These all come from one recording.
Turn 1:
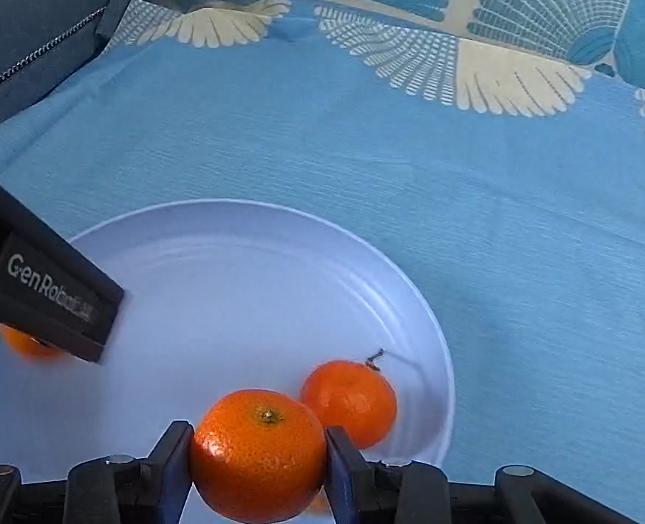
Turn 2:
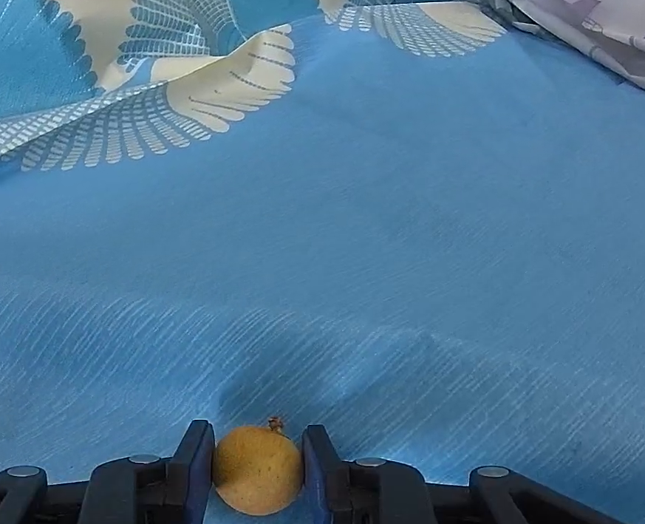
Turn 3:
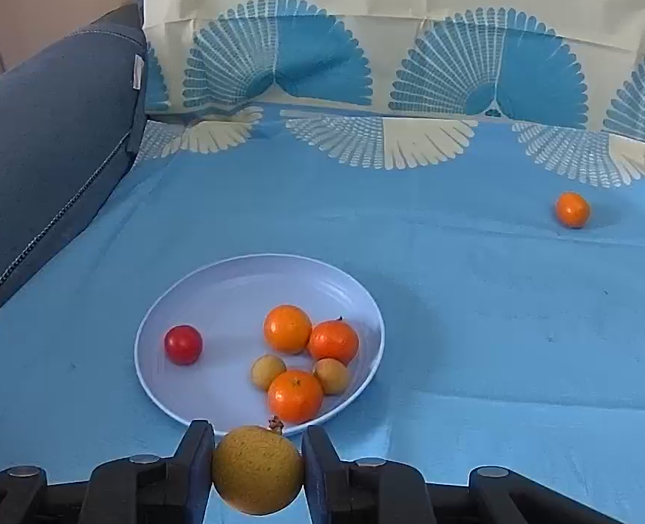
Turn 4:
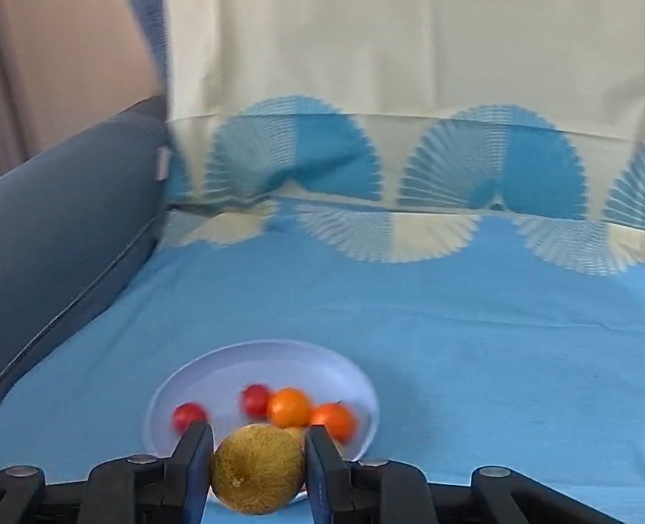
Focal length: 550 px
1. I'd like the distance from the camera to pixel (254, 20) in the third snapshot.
Roughly 26.9 in from the viewpoint.
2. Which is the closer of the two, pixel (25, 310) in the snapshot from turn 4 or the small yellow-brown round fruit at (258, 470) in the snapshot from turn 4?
The small yellow-brown round fruit at (258, 470) in the snapshot from turn 4 is in front.
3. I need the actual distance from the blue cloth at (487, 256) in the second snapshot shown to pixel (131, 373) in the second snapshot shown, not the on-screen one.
It's about 6.1 in.
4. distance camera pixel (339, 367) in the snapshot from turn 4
19.6 in from the camera.
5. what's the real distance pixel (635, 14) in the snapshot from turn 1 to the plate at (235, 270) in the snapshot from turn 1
The distance is about 17.7 in.
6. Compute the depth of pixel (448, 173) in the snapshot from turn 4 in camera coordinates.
About 29.4 in.
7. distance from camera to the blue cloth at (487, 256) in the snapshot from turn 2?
Close to 9.3 in.
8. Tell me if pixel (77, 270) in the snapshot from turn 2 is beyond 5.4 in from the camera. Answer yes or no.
yes
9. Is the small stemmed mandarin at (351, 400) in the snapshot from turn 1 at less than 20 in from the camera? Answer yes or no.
yes
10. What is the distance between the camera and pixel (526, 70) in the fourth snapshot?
I'd say 26.8 in.
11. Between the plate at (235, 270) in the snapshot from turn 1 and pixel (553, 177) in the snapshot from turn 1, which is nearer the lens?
the plate at (235, 270) in the snapshot from turn 1
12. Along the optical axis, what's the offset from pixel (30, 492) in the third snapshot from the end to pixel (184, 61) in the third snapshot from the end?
Around 12.1 in, I think.
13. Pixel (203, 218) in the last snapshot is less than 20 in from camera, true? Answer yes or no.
no
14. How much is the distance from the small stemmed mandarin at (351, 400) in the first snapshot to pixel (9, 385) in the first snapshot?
5.5 in
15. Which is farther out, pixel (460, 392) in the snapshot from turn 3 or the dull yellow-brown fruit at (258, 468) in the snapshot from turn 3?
Pixel (460, 392) in the snapshot from turn 3 is the farther one.
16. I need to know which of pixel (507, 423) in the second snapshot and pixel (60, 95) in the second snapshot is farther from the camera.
Pixel (60, 95) in the second snapshot is further away.
